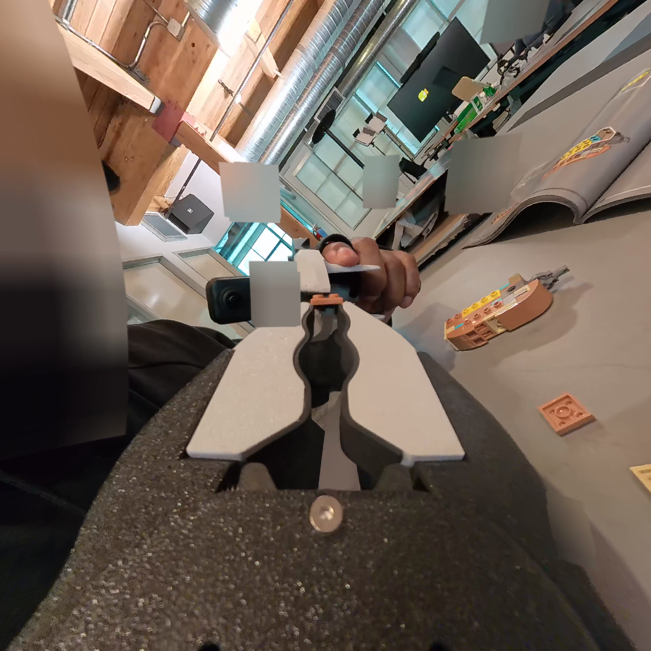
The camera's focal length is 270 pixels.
Prompt: Estimate the camera's range to pixel (403,455). A rough figure will do.
Response: 0.06 m

Prompt: What distance is there between pixel (440,100) and pixel (640,249)? A rough figure will do.
Response: 5.86 m

Prompt: Please tell me the depth of pixel (95,478) as seen from the camera. A rough figure will do.
Response: 0.19 m

Prompt: Not the pixel distance, the real one: how far is pixel (134,150) from pixel (403,455)? A rough figure will do.
Response: 4.01 m

Prompt: Estimate depth: pixel (183,59). A rough figure will do.
Response: 2.60 m

Prompt: Tell me the distance from the viewpoint to pixel (134,150). A rough figure will do.
Response: 2.92 m

Prompt: Pixel (440,100) is how far from the camera? A rough figure will do.
Response: 4.45 m

